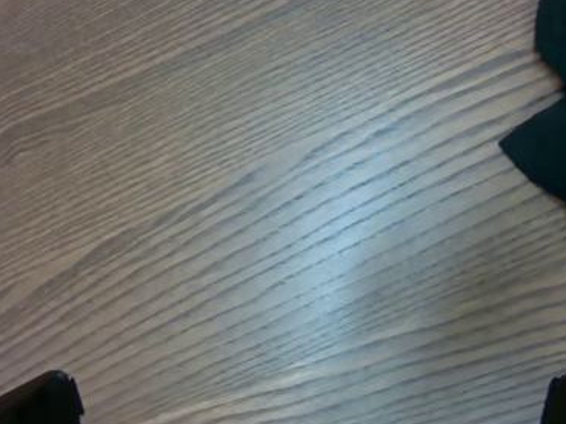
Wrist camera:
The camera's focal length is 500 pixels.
Input: Compute the depth of the spot at (x=279, y=346) in camera coordinates. I need it in cm. Just the number.
Output: 30.8
Input: Guess how far the spot at (x=328, y=268) is from the lens. I need it in cm. Just the number.
Output: 30.1
Input: Is the spot at (x=420, y=331) less than 15 cm from the camera?
Output: no
